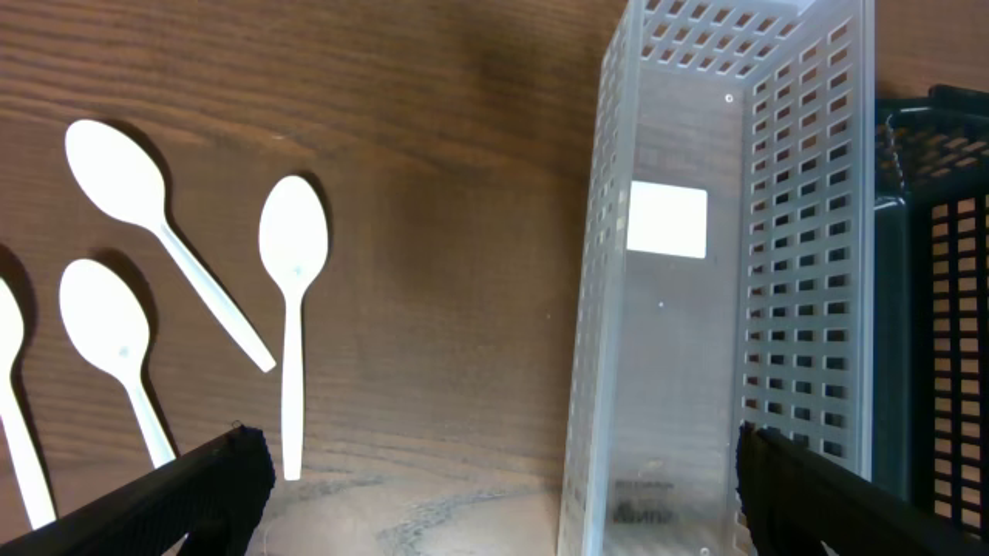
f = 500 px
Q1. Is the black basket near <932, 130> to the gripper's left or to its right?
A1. Easy: right.

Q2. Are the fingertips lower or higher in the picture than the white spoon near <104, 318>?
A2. The fingertips are lower in the picture.

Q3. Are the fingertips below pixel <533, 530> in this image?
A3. No.

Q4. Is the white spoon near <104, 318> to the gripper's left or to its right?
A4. Easy: left.

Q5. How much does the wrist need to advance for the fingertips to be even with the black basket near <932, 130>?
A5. 221 millimetres.

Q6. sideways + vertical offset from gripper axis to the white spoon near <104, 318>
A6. The gripper should go 214 millimetres to the left and 67 millimetres down.

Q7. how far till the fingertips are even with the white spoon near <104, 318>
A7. Roughly 162 millimetres ahead of the tips.

